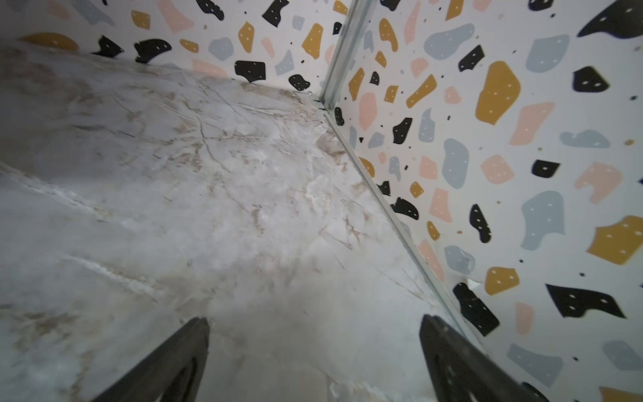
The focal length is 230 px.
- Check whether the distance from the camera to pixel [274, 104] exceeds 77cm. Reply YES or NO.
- NO
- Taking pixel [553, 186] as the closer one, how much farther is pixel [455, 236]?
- It's 8.1cm deeper.
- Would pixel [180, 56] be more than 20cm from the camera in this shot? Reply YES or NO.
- YES
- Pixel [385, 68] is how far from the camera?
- Somewhere near 38.0cm.
